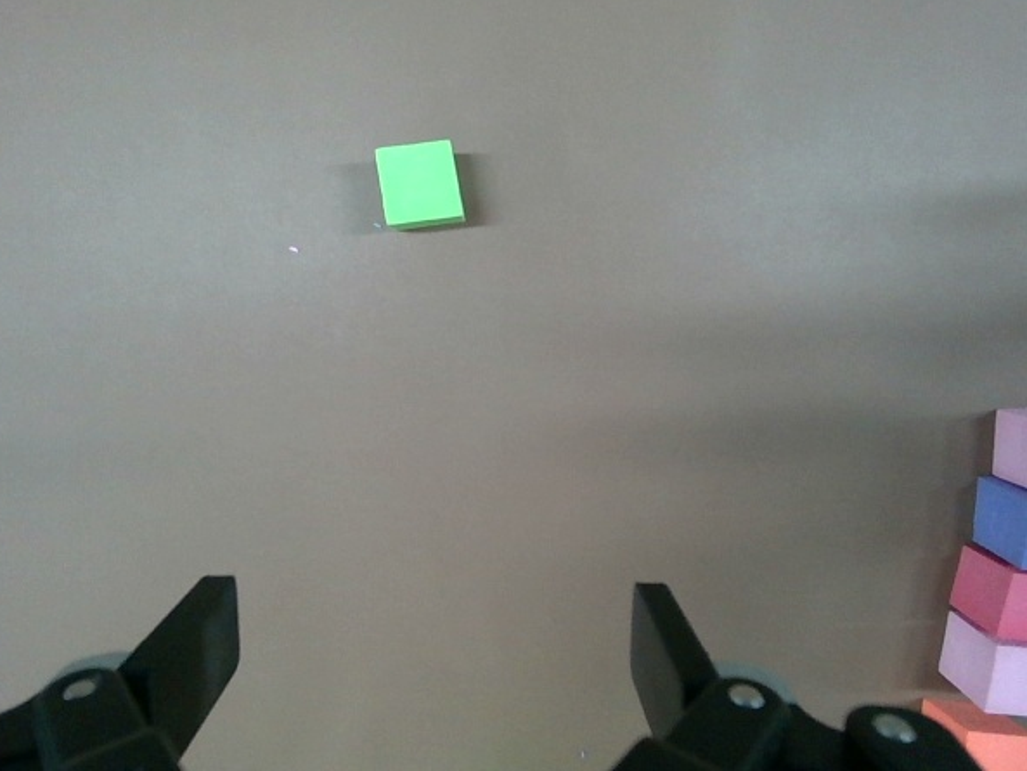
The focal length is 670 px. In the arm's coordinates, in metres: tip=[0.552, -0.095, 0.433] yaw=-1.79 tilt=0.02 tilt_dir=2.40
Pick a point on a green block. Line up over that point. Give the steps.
Green block: at (421, 191)
Where the gripper would land: (472, 379)
Gap right in the image ≈ -0.034 m
Gap up in the image ≈ 0.155 m
Image right, in the arm's axes = (cos(yaw), sin(yaw)) = (cos(-1.79), sin(-1.79)) = (-0.217, -0.976)
Image up, in the arm's axes = (-sin(yaw), cos(yaw)) = (0.976, -0.217)
Move = gap right · image right + gap up · image up = -0.034 · (-0.217, -0.976) + 0.155 · (0.976, -0.217) = (0.159, 0.000) m
New position = tip + move = (0.552, -0.095) + (0.159, 0.000) = (0.711, -0.095) m
Length of the move = √(0.159² + 0.000²) = 0.159 m
Lined up to begin with (within 0.02 m)? 0.159 ≥ 0.02, so no
